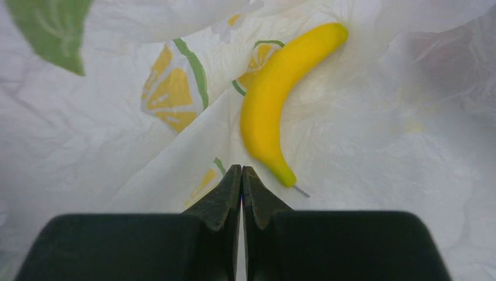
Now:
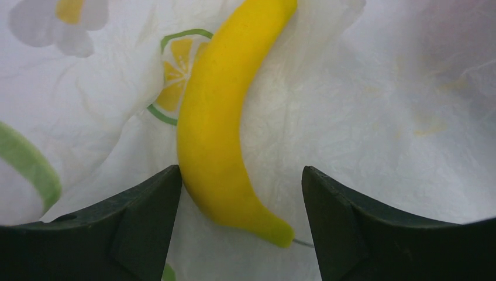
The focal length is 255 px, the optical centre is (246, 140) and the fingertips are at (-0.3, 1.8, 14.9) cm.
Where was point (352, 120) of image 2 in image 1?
[363, 116]
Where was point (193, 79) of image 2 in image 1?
[264, 71]
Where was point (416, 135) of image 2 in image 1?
[404, 133]
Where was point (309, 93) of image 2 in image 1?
[338, 97]
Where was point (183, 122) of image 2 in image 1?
[248, 95]
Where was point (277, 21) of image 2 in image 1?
[328, 46]
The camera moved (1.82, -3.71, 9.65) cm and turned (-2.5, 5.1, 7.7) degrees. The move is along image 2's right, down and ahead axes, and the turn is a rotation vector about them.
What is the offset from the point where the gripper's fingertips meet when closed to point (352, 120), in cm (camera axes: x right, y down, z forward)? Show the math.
Same point in image 1: (363, 116)
Lens distortion: small
With the camera's turn undone = (363, 116) rotated by (2.5, -5.1, -7.7) degrees = (332, 92)
Parallax in y = 92 − 120 = -28 px
Pixels from centre = 92 − 140 = -48 px
Depth = (focal length × move down − pixels from centre × move ahead) / parallax = (255 × (-3.71) − (-48) × 9.65) / (-28) = (-946.05 − (-463.2)) / (-28) = -482.85 / (-28) = 17.2 cm
Right of the camera = (x − centre x) × depth / focal length = (352 − 246) × 17.2 / 255 = 7.1 cm
Down from the camera = (y − centre y) × depth / focal length = (120 − 140) × 17.2 / 255 = -1.3 cm
Offset = (right, down, depth) − fingertips = (7.1, -1.3, 17.2) − (-0.3, 1.8, 14.9) = (7.4, -3.1, 2.3) cm
Between the fingers? no
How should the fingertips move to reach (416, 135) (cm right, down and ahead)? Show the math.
Same point in image 1: (404, 133)
Lens distortion: small
With the camera's turn undone = (404, 133) rotated by (2.5, -5.1, -7.7) degrees = (372, 104)
Parallax in x = 372 − 416 = -44 px
Pixels from centre = 372 − 246 = 126 px
Depth = (focal length × move right − pixels from centre × move ahead) / parallax = (255 × 1.82 − 126 × 9.65) / (-44) = (464.1 − 1215.9) / (-44) = -751.8 / (-44) = 17.1 cm
Right of the camera ≈ 11.6 cm
Down from the camera ≈ -0.3 cm
Offset = (right, down, depth) − fingertips = (11.6, -0.3, 17.1) − (-0.3, 1.8, 14.9) = (11.9, -2.1, 2.2) cm
Between the fingers? no
